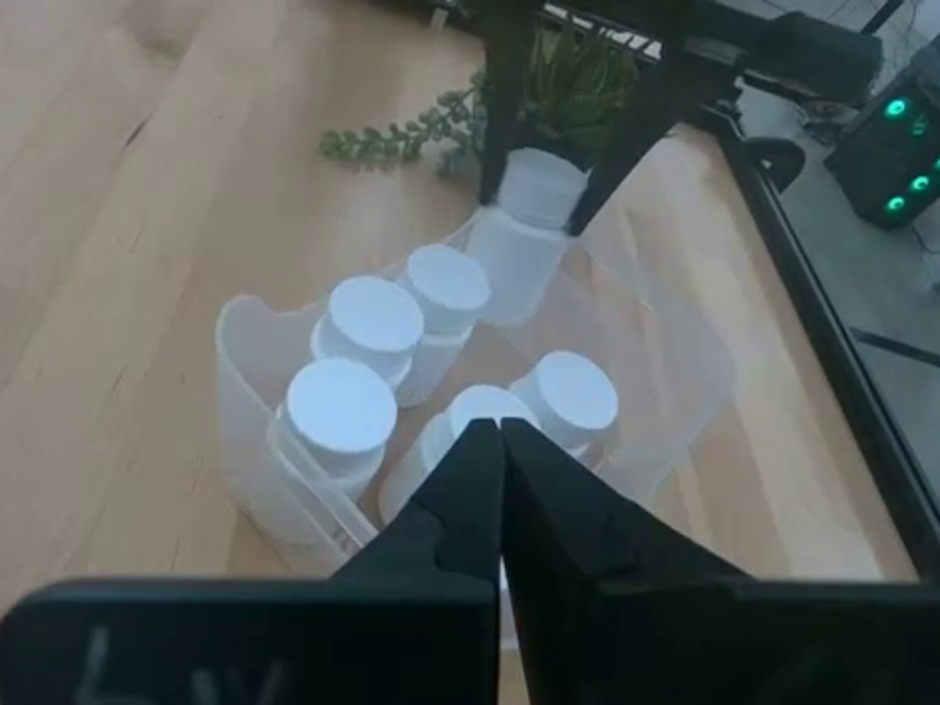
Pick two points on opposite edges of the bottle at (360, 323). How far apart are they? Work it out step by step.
True size: about 3.4 cm
Opposite edges: (327, 310), (415, 345)
Size in the image = sqrt((415 - 327)^2 + (345 - 310)^2) = 95 px
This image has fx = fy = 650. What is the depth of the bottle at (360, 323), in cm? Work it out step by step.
Depth = focal length * true size / size in the image = 650 * 3.4 / 95 = 23.3 cm
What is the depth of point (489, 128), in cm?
26.1
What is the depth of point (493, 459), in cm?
9.1
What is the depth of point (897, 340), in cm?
256.1
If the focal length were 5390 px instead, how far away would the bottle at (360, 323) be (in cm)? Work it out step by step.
Depth = focal length * true size / size in the image = 5390 * 3.4 / 95 = 192.9 cm
